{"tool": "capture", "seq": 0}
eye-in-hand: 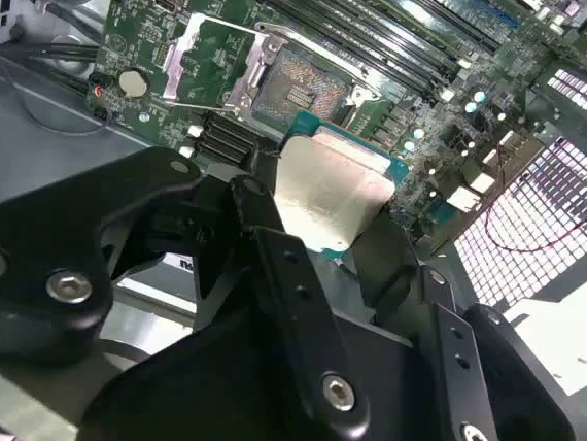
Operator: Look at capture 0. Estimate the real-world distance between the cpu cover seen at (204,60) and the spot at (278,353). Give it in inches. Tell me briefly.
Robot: They're about 10.6 in apart.
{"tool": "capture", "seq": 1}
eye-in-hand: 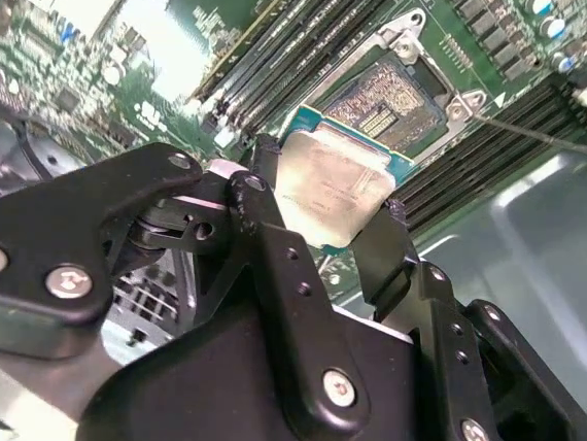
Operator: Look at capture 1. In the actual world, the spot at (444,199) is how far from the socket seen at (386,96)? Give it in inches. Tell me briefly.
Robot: Around 3.2 in.
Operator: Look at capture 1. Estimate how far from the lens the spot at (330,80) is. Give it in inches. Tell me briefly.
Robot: Its depth is about 8.4 in.
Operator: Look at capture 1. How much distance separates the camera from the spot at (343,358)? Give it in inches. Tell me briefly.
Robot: Roughly 2.7 in.
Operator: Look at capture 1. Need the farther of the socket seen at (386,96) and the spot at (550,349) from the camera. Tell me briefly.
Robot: I'd go with the socket seen at (386,96).
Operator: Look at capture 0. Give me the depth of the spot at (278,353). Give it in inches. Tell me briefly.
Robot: The depth is 2.7 in.
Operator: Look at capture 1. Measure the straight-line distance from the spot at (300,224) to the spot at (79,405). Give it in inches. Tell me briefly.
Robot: roughly 4.1 in
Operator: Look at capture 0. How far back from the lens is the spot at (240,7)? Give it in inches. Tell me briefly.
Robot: It's roughly 10.6 in from the lens.
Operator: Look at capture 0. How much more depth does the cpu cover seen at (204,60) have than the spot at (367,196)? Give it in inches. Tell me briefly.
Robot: It's 5.7 in deeper.
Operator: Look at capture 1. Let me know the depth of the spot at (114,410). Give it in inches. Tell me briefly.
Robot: The camera is 2.0 in from the spot at (114,410).
